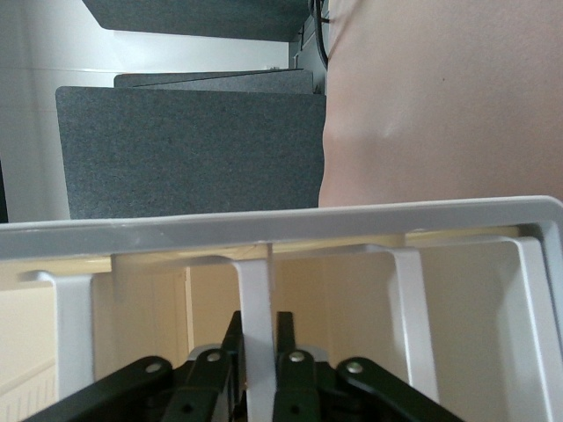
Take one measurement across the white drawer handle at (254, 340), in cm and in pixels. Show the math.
Real size ≈ 1.2 cm
Edges: (244, 342), (274, 339)
Size in pixels = √((274 - 244)² + (342 - 339)²) = 30 px
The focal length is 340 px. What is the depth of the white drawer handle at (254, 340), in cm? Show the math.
Depth = focal length · real size / size in pixels = 340 · 1.2 / 30 = 13.6 cm
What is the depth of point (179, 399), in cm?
9.1
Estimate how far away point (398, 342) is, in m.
0.156
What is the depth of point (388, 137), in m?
0.353
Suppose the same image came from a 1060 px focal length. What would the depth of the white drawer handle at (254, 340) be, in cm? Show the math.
Depth = focal length · real size / size in pixels = 1060 · 1.2 / 30 = 42.4 cm
